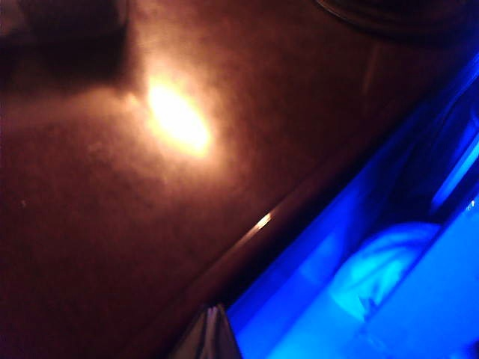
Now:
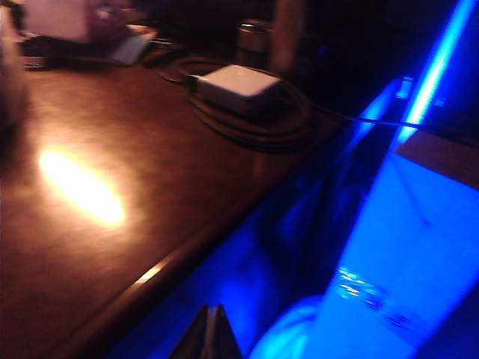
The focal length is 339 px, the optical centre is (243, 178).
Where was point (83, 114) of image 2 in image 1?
[191, 11]
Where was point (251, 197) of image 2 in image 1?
[405, 98]
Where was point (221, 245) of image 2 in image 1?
[375, 155]
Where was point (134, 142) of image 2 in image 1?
[252, 39]
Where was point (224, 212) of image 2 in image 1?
[376, 117]
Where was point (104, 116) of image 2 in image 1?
[214, 12]
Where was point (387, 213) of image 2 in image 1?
out of view
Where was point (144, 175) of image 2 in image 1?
[271, 75]
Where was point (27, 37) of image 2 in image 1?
out of view
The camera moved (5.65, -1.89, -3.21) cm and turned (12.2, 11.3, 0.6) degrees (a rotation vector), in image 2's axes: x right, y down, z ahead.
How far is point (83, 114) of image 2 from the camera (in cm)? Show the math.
Match in image 1: (191, 11)
Lens distortion: small
Corrected for the turn = (191, 11) rotated by (-12.2, -11.3, -0.6) degrees = (125, 89)
Shift in x = 125 - 83 = 42 px
Pixels from centre = 125 - 243 = -118 px
Depth = (focal length * move right - pixels from centre * move ahead) / shift = (339 * 5.65 - (-118) * (-3.21)) / 42 = (1915.35 - 378.78) / 42 = 1536.57 / 42 = 36.6 cm
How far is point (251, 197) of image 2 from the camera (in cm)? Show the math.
Match in image 1: (405, 98)
Lens distortion: small
Corrected for the turn = (405, 98) rotated by (-12.2, -11.3, -0.6) degrees = (325, 173)
Shift in x = 325 - 251 = 74 px
Pixels from centre = 325 - 243 = 82 px
Depth = (focal length * move right - pixels from centre * move ahead) / shift = (339 * 5.65 - 82 * (-3.21)) / 74 = (1915.35 - (-263.22)) / 74 = 2178.57 / 74 = 29.4 cm
